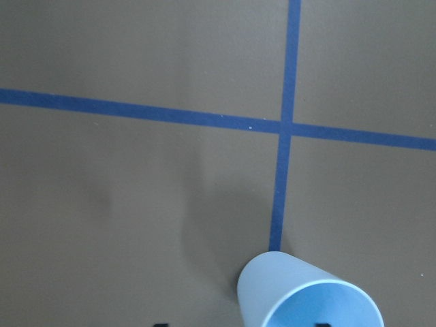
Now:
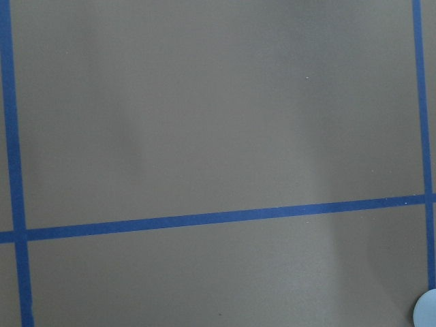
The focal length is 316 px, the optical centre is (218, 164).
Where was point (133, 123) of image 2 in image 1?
out of view
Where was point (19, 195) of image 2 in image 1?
out of view
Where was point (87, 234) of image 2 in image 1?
out of view
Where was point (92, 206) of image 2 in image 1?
out of view
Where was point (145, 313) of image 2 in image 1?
out of view
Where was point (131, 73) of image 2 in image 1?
out of view
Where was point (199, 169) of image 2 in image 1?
out of view
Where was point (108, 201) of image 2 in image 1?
out of view
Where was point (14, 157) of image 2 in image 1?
out of view
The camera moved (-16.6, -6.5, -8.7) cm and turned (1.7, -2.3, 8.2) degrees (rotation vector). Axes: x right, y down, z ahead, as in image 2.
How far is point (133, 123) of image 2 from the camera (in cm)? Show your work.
In image 1: out of view, so can't triangulate
Depth by eye ≈ 28.4 cm
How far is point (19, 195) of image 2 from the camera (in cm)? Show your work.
In image 1: out of view, so can't triangulate
Depth by eye ≈ 26.8 cm
